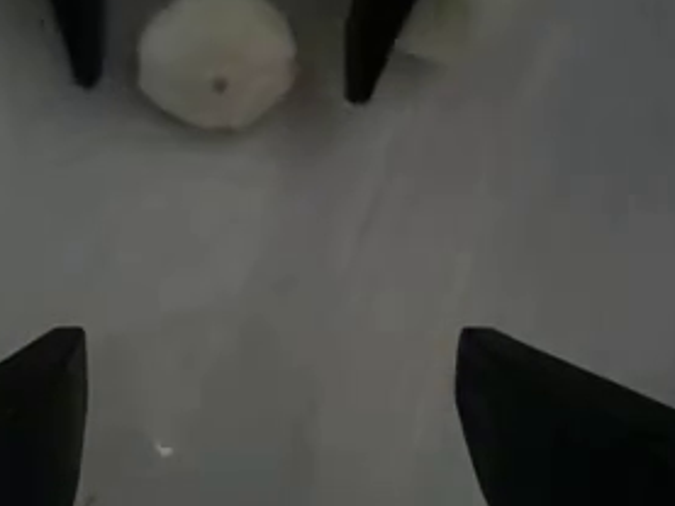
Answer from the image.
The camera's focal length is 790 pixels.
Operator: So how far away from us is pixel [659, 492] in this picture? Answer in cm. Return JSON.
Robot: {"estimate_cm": 7.3}
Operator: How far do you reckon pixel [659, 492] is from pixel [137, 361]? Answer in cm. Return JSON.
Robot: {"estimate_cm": 12.9}
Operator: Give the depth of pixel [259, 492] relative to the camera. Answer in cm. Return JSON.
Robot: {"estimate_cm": 18.4}
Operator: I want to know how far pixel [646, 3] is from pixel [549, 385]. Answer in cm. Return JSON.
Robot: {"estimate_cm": 19.3}
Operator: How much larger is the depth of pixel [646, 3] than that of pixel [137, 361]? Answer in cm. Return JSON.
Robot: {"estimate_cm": 7.0}
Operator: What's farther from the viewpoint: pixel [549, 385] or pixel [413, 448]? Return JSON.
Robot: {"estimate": "pixel [413, 448]"}
